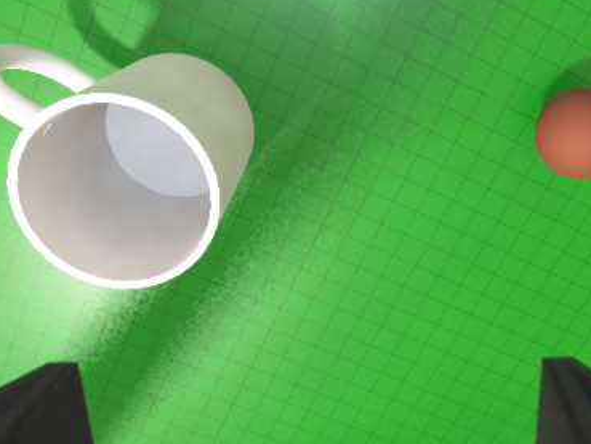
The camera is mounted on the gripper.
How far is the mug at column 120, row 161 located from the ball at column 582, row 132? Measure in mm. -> 219 mm
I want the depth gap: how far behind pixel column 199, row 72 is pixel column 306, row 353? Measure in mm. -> 82 mm
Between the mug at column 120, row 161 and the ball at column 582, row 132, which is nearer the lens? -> The ball
